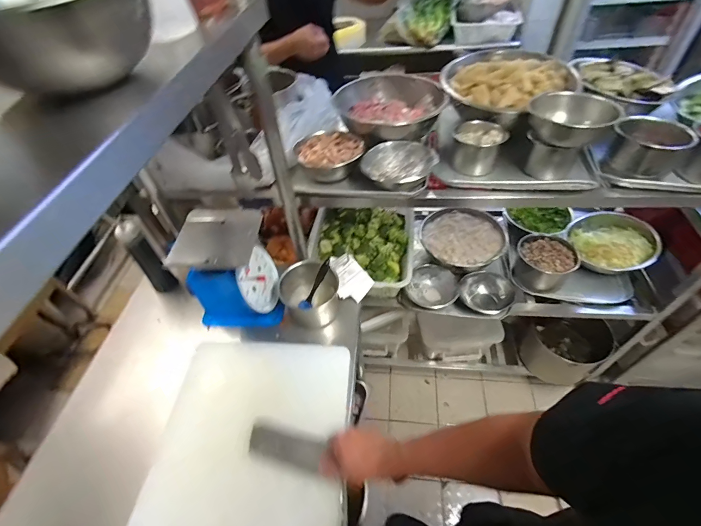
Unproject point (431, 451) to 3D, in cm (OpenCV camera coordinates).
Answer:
(11.1, 25.7, 47.2)

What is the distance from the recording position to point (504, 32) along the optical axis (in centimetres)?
173.9

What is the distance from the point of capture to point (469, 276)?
108.0 centimetres

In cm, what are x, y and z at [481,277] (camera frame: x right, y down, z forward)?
(40.4, 4.6, 106.6)

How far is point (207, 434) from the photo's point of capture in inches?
25.39

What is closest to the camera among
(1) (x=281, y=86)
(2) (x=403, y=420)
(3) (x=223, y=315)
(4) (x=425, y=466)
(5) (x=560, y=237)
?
(4) (x=425, y=466)

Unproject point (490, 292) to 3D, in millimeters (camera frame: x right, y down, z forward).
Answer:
(435, 92, 1075)

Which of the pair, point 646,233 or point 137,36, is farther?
point 646,233

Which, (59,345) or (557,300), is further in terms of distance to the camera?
(59,345)

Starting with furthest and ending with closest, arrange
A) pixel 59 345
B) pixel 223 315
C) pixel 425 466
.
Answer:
pixel 59 345 > pixel 223 315 > pixel 425 466

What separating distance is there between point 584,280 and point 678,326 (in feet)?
1.29

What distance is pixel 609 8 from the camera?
1678 millimetres

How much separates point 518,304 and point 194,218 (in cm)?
95.9

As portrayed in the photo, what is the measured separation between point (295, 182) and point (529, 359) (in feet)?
3.86

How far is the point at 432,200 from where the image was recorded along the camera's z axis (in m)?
0.81

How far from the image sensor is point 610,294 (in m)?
1.06

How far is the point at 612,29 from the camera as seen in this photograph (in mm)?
1753

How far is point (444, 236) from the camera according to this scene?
1.15 metres

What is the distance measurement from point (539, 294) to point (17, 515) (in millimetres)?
1314

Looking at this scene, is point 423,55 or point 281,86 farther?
point 423,55

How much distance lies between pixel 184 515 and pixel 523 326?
4.218 feet

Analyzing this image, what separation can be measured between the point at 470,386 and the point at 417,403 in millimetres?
235

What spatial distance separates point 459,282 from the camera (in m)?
1.10
